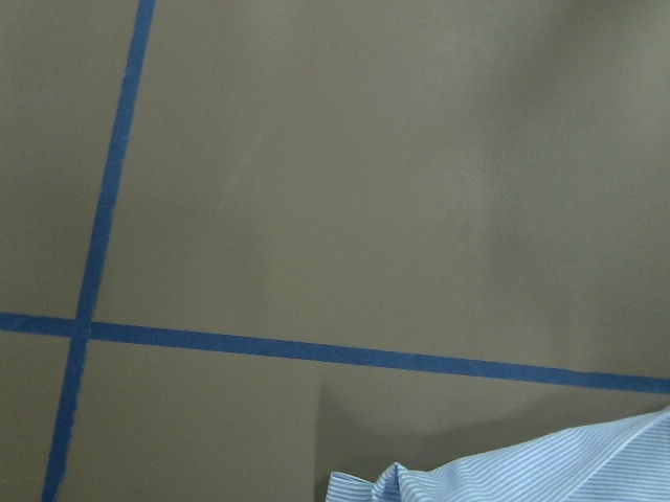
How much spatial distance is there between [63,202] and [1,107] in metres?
0.071

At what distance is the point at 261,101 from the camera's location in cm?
31.7

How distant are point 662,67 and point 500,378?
27.2cm

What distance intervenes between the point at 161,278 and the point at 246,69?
146 mm

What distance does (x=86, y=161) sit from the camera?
0.962 ft

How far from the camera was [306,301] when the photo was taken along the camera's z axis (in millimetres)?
297

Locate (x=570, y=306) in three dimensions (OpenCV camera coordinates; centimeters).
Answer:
(15.5, 3.5, 32.1)

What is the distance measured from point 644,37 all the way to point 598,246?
0.177m

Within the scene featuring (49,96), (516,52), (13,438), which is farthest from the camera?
(516,52)

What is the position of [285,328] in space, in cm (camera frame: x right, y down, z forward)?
(-3.0, 4.5, 29.2)

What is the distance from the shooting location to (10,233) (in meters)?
0.279

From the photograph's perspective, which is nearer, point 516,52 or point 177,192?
point 177,192

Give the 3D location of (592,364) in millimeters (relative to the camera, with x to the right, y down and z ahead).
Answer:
(166, 72, 315)

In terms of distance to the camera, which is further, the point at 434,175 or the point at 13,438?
the point at 434,175

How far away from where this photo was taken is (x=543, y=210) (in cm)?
33.2

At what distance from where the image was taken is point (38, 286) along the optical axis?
0.276m

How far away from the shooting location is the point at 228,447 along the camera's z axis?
0.274m

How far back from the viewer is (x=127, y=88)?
0.305m

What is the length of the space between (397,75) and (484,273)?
5.78 inches

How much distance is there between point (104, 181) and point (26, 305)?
83mm

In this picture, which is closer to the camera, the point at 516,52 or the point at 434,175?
the point at 434,175

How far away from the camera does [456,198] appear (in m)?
0.324

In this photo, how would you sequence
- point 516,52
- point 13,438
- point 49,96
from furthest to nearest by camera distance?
point 516,52, point 49,96, point 13,438
